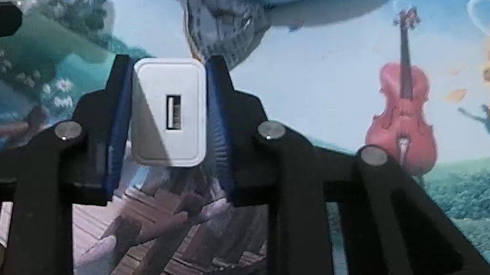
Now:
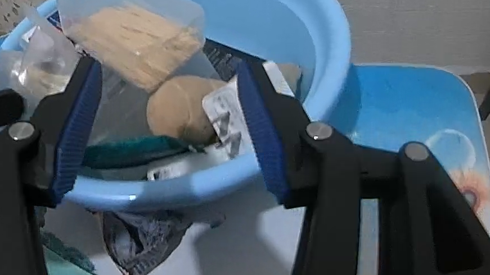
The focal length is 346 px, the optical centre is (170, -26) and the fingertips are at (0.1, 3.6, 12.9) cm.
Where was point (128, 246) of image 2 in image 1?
[214, 28]
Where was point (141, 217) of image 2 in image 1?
out of view
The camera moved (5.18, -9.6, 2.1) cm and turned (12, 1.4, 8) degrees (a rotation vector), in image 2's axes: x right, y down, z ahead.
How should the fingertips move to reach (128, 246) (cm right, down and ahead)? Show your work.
In image 1: (214, 28)
Lens distortion: too large to triangulate
Depth ≈ 15.7 cm
Right of the camera ≈ -2.5 cm
Down from the camera ≈ 16.2 cm
From the fingertips = (right, down, depth) - fingertips = (-2.5, 16.2, 15.7) - (0.1, 3.6, 12.9) = (-2.6, 12.6, 2.8) cm
Is that point where the fingertips would close? no
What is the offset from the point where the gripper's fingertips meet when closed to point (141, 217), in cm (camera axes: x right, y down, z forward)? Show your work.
In image 1: out of view, so can't triangulate
Depth ≈ 16.8 cm
Right of the camera ≈ -1.7 cm
Down from the camera ≈ 14.4 cm
From the fingertips = (right, down, depth) - fingertips = (-1.7, 14.4, 16.8) - (0.1, 3.6, 12.9) = (-1.8, 10.8, 3.9) cm
Is that point where the fingertips would close? no
